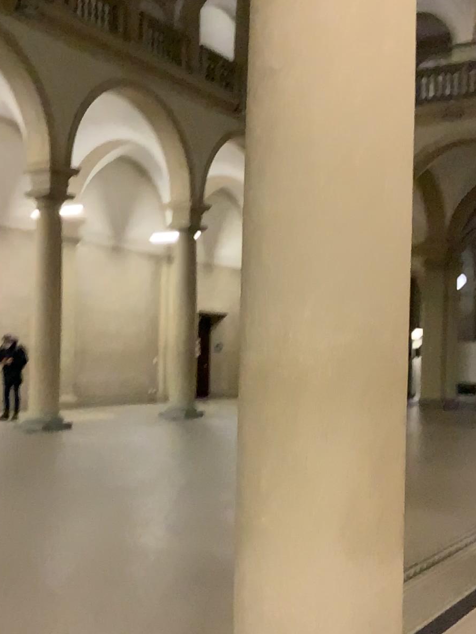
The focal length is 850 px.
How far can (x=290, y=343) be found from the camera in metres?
2.51

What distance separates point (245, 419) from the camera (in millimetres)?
2594

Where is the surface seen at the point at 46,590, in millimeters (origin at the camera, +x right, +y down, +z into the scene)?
(-1080, 1544, 4715)

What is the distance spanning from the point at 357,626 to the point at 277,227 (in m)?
1.20

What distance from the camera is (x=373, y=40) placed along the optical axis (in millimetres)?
2553

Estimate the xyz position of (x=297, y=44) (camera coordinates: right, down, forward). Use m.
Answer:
(0.18, -0.81, 2.57)

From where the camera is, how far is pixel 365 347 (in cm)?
252

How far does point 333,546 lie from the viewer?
247cm

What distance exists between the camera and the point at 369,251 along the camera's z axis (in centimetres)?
253

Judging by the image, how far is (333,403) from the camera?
2.49 metres

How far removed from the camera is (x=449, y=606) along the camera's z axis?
4825 mm

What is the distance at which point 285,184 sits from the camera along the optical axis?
8.37 ft

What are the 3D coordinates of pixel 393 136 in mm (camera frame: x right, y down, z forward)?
(464, -540, 2578)
